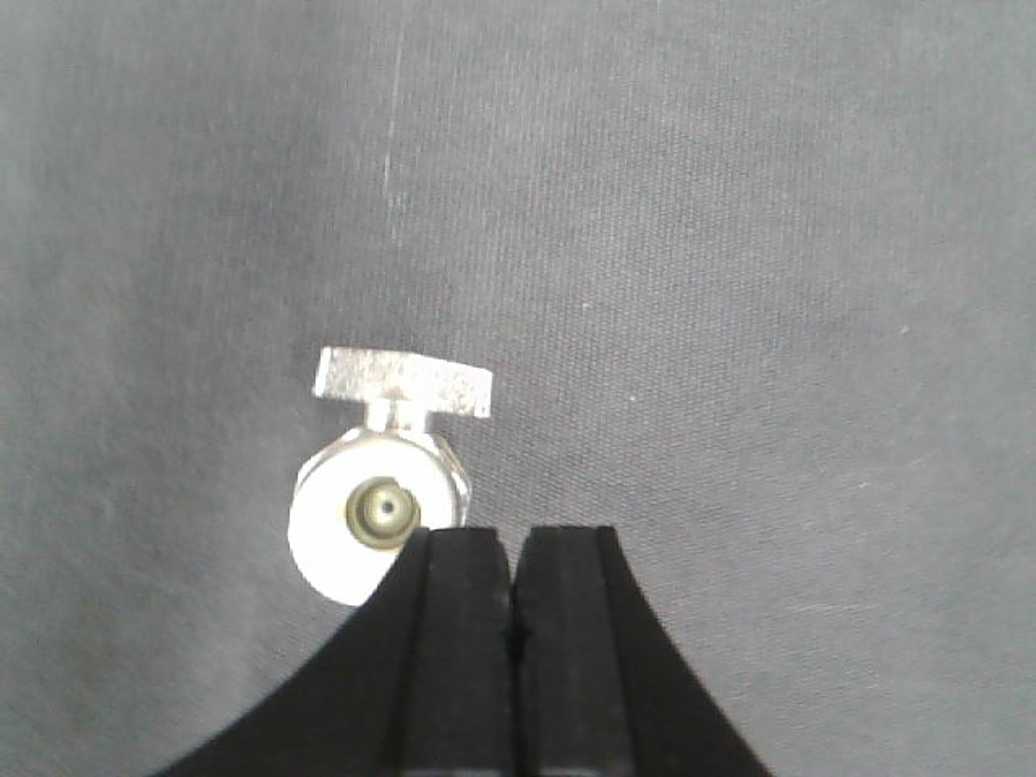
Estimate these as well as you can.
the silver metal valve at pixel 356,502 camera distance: 186 millimeters
